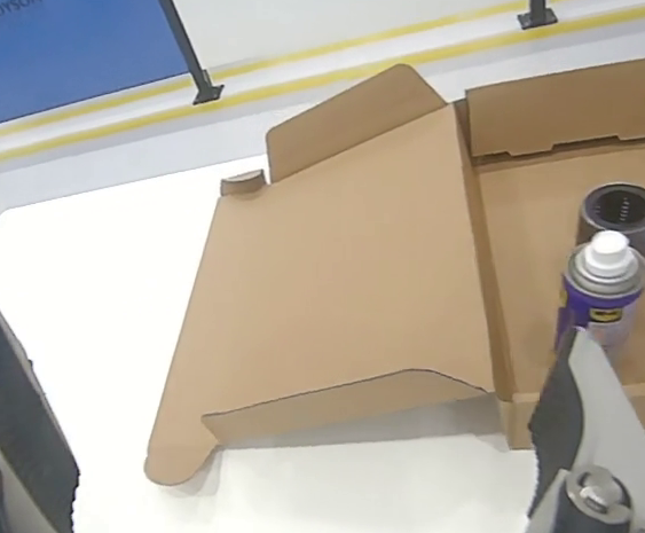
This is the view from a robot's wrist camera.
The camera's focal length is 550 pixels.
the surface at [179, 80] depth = 107.8 inches
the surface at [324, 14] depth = 97.1 inches
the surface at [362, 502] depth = 14.1 inches
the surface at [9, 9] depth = 97.4 inches
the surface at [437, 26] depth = 98.8 inches
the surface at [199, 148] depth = 93.4 inches
